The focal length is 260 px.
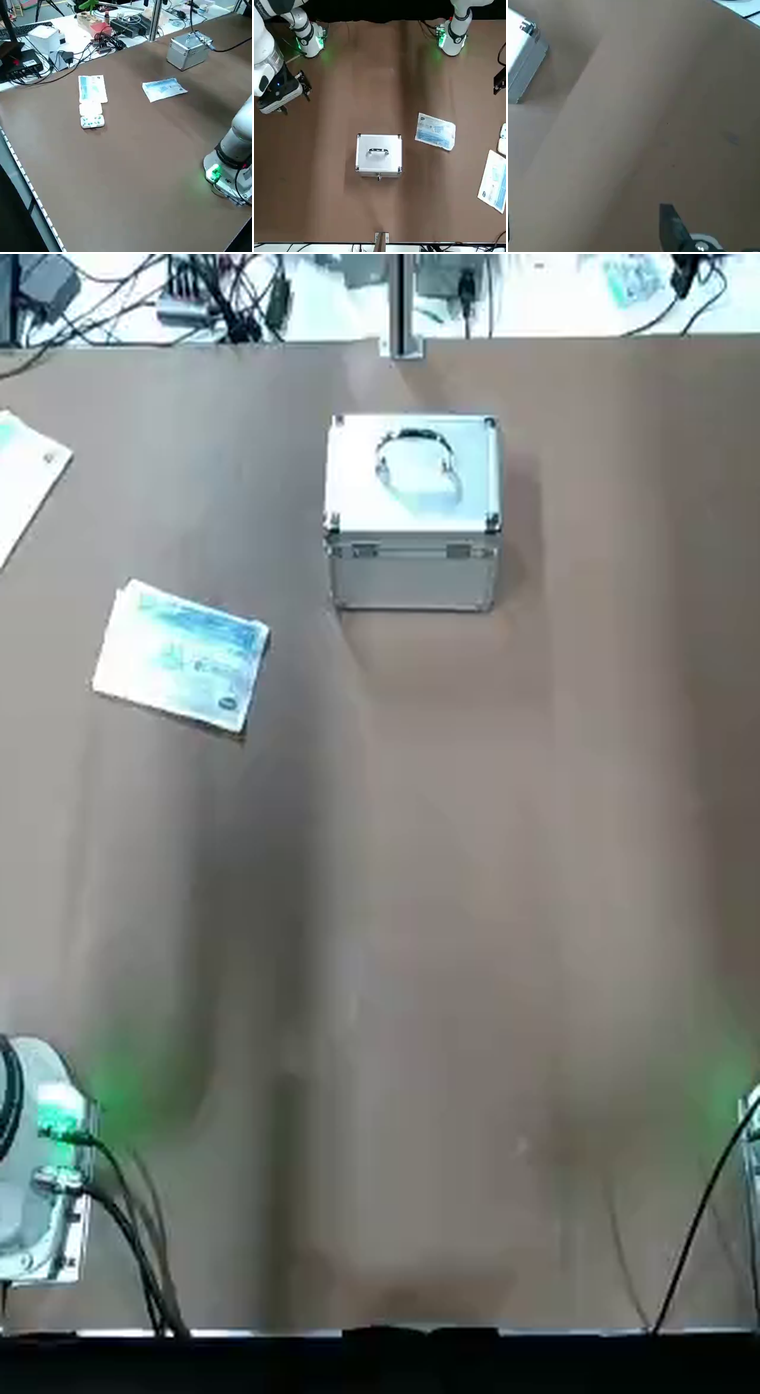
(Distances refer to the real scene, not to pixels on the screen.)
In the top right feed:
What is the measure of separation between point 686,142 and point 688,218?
18.2cm

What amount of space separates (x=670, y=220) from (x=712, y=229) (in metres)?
0.597

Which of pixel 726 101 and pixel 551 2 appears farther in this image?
pixel 726 101

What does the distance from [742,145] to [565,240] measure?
1.556 ft

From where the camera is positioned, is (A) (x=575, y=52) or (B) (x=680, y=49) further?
(B) (x=680, y=49)

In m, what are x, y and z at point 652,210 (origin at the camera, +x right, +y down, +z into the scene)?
(0.041, 0.200, 0.631)

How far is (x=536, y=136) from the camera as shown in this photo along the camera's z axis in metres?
0.578

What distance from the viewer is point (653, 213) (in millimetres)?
632

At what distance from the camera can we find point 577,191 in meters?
0.600

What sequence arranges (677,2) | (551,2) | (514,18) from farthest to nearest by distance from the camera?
(677,2), (551,2), (514,18)

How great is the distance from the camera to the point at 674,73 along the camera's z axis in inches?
24.36

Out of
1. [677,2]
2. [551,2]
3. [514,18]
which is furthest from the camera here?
[677,2]

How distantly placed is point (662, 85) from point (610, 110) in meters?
0.135

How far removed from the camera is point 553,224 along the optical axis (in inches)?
23.50

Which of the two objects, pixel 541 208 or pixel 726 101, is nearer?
pixel 541 208

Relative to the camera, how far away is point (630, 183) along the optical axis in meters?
0.619

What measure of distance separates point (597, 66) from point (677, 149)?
0.881 ft

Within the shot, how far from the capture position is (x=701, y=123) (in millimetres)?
637

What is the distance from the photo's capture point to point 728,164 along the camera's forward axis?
653 millimetres

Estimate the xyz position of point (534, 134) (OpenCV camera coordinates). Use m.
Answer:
(-0.230, 0.020, 0.576)

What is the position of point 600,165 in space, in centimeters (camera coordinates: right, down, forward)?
(-7.9, 9.2, 60.5)

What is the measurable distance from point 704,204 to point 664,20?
1.452ft

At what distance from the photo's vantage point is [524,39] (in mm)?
415
